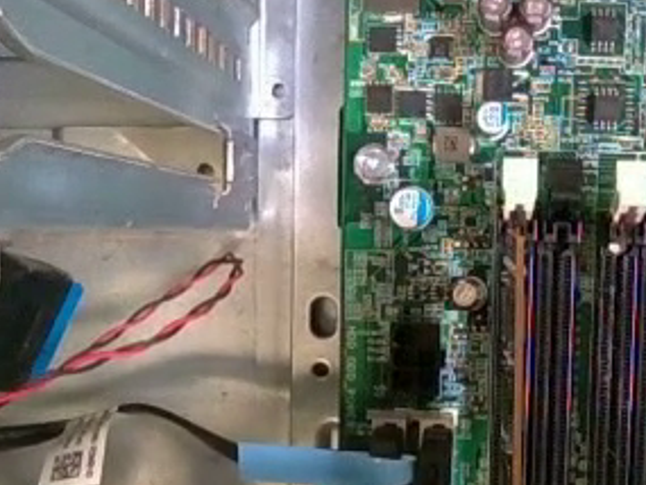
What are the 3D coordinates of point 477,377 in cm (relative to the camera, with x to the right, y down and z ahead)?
(3.1, 2.7, 17.9)

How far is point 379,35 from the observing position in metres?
0.182

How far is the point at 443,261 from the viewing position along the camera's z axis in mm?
181

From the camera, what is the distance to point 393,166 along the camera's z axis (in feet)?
0.598

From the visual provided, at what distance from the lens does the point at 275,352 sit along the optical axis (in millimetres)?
198

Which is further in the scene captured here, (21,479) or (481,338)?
(21,479)

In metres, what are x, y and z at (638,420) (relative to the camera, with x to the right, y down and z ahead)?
(0.063, 0.036, 0.172)

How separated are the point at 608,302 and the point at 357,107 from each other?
0.210 ft

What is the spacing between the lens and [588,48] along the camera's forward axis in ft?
0.581

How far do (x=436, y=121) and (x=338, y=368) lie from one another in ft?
0.183

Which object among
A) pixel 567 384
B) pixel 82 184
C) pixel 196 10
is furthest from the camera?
pixel 567 384

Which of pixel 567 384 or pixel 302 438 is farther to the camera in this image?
pixel 302 438

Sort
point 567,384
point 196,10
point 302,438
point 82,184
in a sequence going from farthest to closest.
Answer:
1. point 302,438
2. point 567,384
3. point 196,10
4. point 82,184

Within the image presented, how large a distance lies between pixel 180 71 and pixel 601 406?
0.334 feet

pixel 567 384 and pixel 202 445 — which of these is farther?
pixel 202 445

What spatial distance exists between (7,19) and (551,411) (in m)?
0.122

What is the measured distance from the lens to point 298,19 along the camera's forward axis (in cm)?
19.6

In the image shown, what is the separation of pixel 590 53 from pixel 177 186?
88 millimetres

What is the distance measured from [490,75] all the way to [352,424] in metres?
0.076

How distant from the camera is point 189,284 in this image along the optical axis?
200 mm

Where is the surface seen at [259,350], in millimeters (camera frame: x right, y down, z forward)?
(-13, 24, 198)

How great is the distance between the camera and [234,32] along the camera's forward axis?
177 millimetres

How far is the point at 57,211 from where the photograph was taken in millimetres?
105
